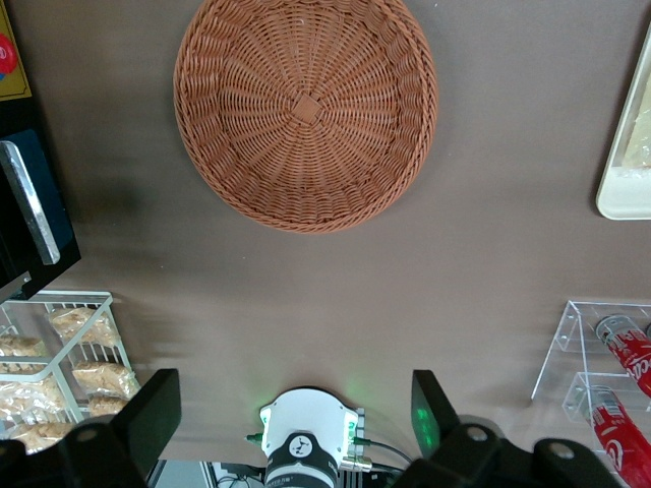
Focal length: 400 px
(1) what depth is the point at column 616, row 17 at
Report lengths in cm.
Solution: 41.7 cm
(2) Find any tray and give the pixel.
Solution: column 630, row 151
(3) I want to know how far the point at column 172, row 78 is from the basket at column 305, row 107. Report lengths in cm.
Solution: 16.7 cm
